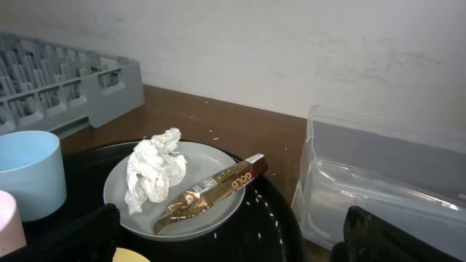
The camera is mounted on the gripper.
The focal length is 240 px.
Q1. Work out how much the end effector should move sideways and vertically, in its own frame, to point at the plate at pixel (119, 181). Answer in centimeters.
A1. Left: 15.4 cm; down: 12.7 cm.

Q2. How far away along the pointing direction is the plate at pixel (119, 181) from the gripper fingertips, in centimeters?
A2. About 19.2 cm.

